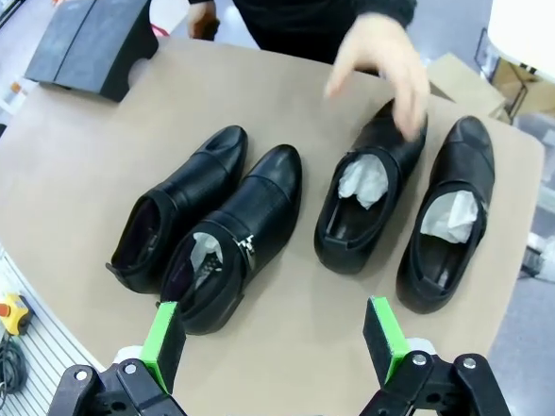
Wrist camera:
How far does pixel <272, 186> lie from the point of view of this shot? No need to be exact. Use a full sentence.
The camera sees pixel <272, 186> at a depth of 0.42 m.
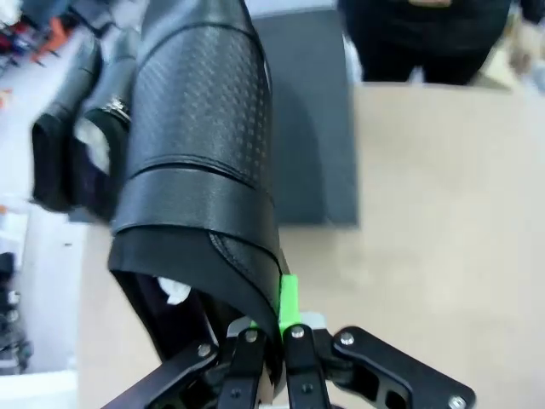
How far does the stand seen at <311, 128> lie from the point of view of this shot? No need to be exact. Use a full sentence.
The camera sees the stand seen at <311, 128> at a depth of 0.31 m.
